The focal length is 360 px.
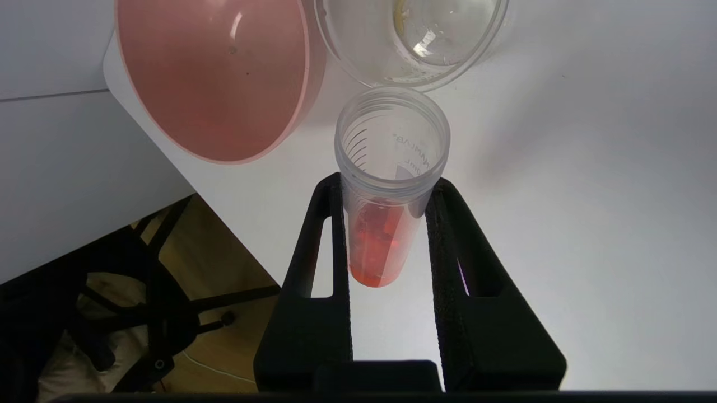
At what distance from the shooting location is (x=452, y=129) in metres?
0.261

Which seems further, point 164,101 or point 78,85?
point 78,85

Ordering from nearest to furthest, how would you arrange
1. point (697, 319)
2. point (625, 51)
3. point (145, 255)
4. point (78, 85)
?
point (625, 51)
point (697, 319)
point (78, 85)
point (145, 255)

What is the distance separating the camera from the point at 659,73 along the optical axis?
0.670ft

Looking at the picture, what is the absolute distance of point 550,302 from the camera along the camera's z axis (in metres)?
0.277

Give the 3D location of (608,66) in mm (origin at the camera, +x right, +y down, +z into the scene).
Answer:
(150, -78, 212)

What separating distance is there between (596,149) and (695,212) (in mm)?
69

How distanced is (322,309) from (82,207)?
634 mm

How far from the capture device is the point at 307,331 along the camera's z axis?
7.4cm

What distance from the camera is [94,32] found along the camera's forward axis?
0.332 meters

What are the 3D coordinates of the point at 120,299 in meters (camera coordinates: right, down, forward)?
(-0.548, 0.234, 0.836)

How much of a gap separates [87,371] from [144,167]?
0.469 m

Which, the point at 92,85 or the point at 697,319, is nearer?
the point at 697,319

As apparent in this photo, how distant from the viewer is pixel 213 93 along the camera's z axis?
0.289m

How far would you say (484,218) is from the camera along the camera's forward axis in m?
0.275

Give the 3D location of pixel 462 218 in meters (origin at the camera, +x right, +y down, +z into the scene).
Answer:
(0.031, 0.006, 0.103)

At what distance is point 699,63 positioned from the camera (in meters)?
0.197

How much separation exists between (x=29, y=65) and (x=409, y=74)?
32.5 centimetres

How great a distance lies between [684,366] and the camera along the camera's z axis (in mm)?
254

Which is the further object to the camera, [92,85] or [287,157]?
[92,85]

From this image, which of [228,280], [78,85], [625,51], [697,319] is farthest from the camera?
[228,280]

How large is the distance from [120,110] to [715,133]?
1.829ft

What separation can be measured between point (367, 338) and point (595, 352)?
19.5 cm
